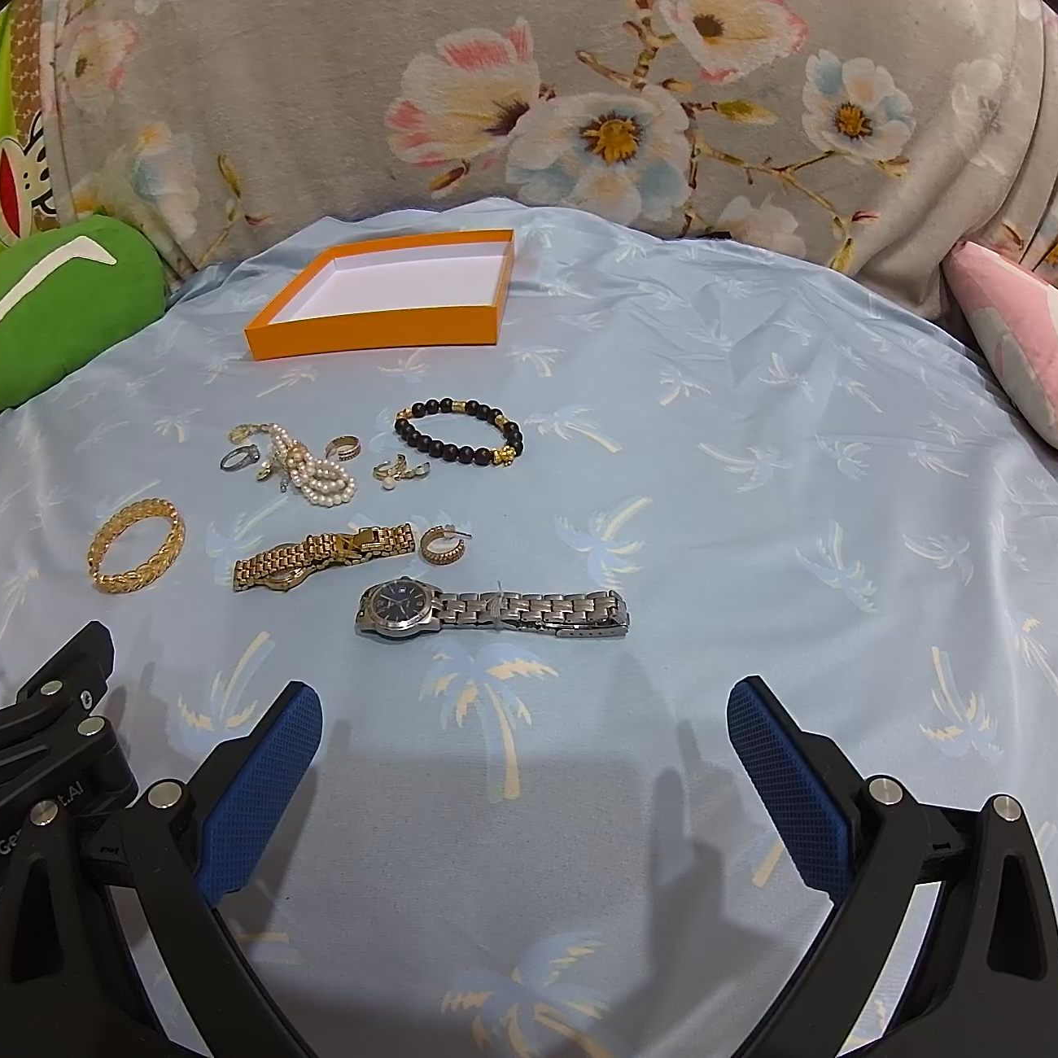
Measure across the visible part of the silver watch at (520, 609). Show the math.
True size: about 9.2 cm
Edge pixels: (359, 609), (627, 609)
Size in the image = 627 - 359 = 268 px
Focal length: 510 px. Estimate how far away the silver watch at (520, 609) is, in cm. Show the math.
Distance from the camera = focal length * true size / size in the image = 510 * 9.2 / 268 = 17.5 cm
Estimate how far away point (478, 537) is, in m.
0.204
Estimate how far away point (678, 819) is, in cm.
12.2
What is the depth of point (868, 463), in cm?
25.7
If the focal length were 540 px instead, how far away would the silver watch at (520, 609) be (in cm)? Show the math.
Distance from the camera = focal length * true size / size in the image = 540 * 9.2 / 268 = 18.5 cm
